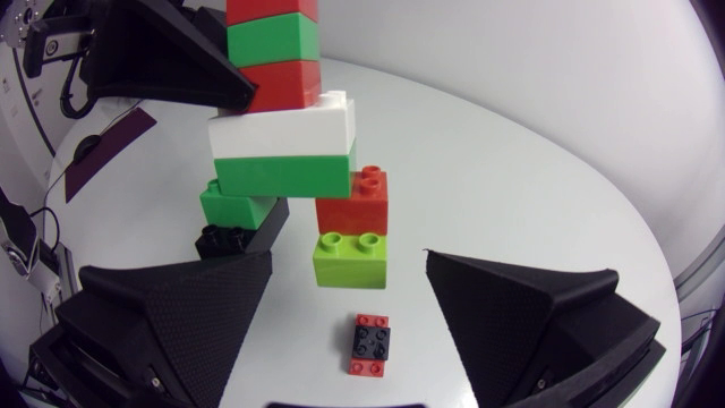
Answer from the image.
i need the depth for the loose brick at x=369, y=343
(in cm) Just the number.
19.3

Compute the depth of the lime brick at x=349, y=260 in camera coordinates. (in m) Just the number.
0.107

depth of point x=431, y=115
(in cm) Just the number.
51.6

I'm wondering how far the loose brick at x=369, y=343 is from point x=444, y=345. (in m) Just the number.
0.092

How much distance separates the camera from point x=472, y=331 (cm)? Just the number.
6.8

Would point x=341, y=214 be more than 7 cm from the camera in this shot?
Yes

